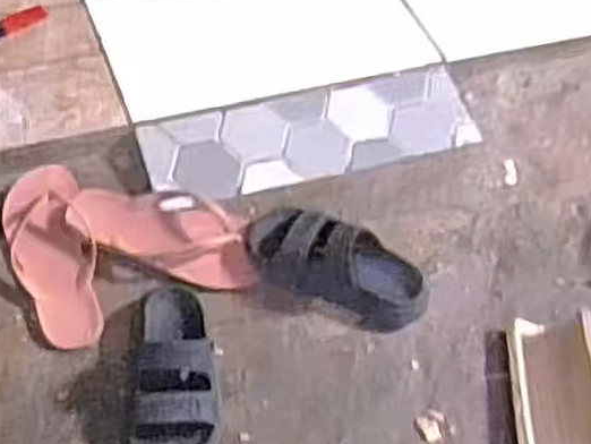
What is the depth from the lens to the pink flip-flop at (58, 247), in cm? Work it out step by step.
Edges: (30, 171), (80, 350)
Actual size parallel to the image plane: about 20.2 cm
Size in the image = sqrt((80 - 30)^2 + (350 - 171)^2) = 186 px
Focal length: about 880 px
Depth = focal length * actual size / size in the image = 880 * 20.2 / 186 = 95.6 cm
